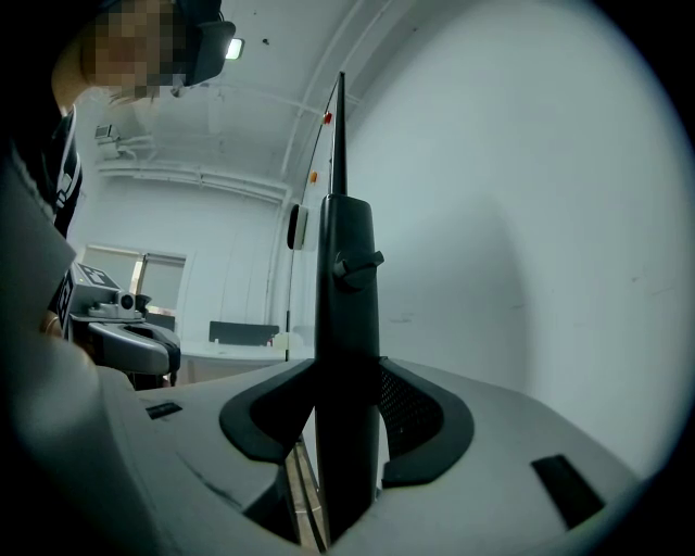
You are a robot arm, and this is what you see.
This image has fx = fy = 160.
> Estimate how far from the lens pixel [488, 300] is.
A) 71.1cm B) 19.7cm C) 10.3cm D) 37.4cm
D
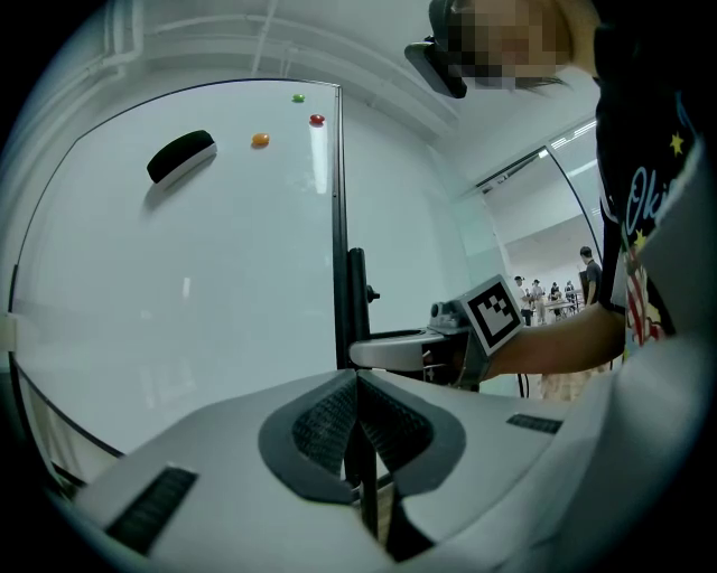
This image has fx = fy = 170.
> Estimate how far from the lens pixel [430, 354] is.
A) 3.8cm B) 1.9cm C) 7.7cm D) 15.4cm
D
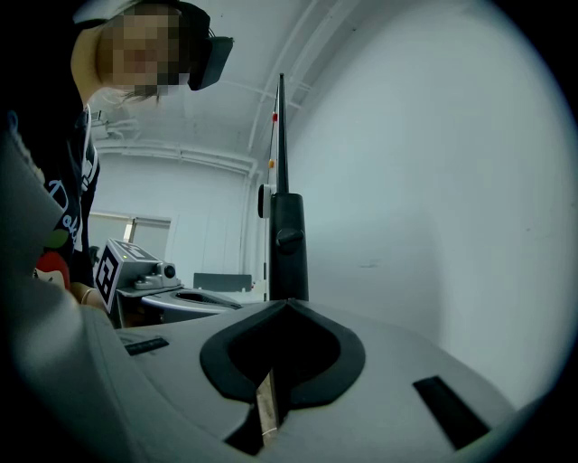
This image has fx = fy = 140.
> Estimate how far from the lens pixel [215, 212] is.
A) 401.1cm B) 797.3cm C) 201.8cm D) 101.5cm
C
